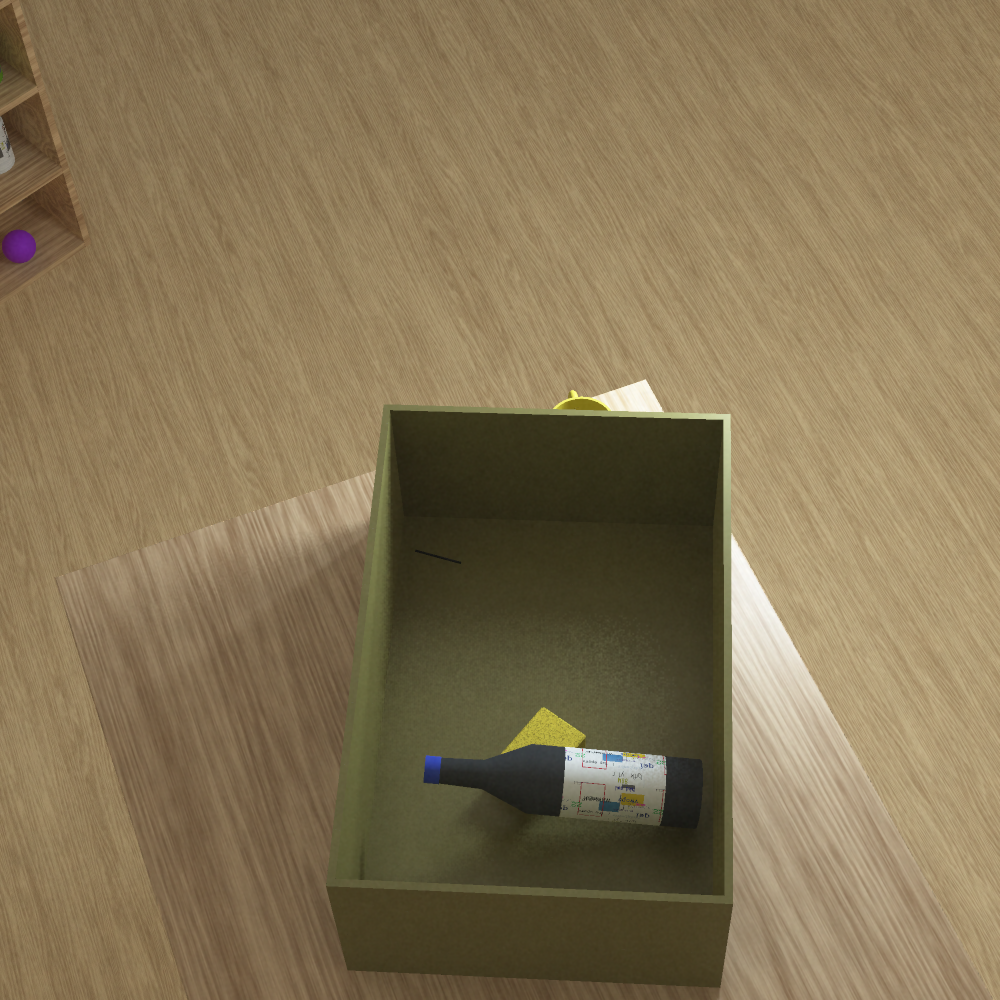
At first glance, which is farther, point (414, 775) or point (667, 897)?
point (414, 775)

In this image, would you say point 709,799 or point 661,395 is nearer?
point 709,799

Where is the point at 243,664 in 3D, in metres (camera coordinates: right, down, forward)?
(-0.305, 0.196, 2.367)

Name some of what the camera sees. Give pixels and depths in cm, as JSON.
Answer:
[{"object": "bottle", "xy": [583, 783], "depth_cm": 214.5}]

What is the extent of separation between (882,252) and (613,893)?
2.271 m

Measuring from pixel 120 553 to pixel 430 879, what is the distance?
5.104 feet

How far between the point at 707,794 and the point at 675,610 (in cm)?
24.5

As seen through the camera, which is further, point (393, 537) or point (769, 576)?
point (769, 576)

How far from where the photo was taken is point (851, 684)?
11.119 feet

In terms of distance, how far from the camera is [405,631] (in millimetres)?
2382

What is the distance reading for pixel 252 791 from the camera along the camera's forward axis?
2.271 meters

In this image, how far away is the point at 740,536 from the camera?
3569 mm

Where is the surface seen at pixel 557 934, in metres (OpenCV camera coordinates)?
(0.059, 0.443, 2.028)

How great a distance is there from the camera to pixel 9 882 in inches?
127.27

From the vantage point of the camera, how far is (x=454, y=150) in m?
4.144

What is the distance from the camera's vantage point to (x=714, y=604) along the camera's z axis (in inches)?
92.60

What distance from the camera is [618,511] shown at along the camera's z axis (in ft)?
8.008

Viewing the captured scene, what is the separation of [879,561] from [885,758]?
39.1cm
